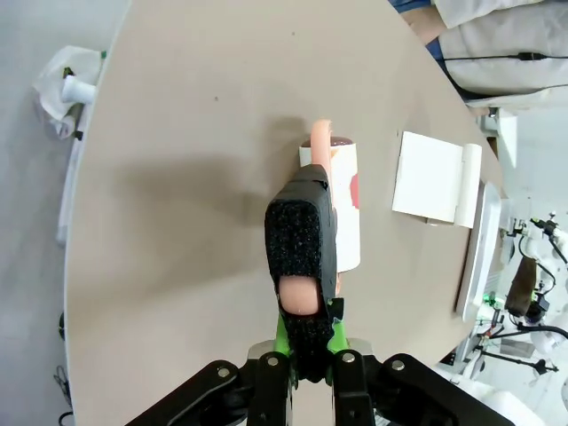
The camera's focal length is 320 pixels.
| measured depth of pixel (x=440, y=403) | 2.9 in |
| distance to pixel (x=65, y=169) minus distance to pixel (x=174, y=133) | 23.4 in |
| farthest of pixel (x=506, y=121) and pixel (x=55, y=272) | pixel (x=506, y=121) |
| sensor-to-pixel (x=496, y=290) distance | 98.2 in |
| pixel (x=231, y=122) distance to camera | 8.4 in |
